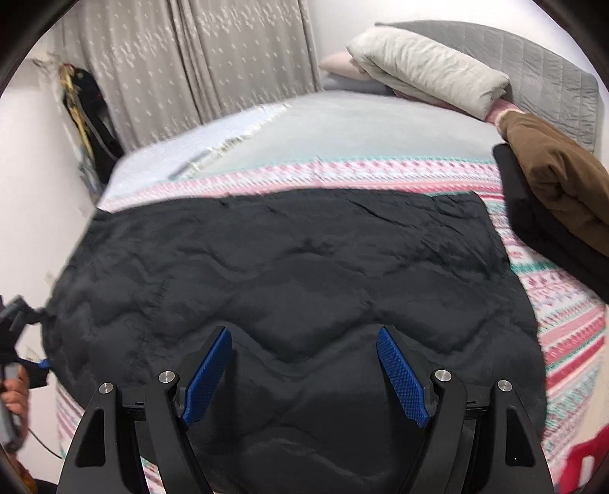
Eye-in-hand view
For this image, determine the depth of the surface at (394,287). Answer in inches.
approx. 6.3 inches
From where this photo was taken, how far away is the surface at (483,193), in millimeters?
approx. 315 millimeters
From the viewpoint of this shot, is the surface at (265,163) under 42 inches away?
yes
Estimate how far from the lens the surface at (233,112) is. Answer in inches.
approx. 68.2 inches
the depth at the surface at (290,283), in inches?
approx. 6.8 inches
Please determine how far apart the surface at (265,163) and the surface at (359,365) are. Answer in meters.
approx. 0.475 meters
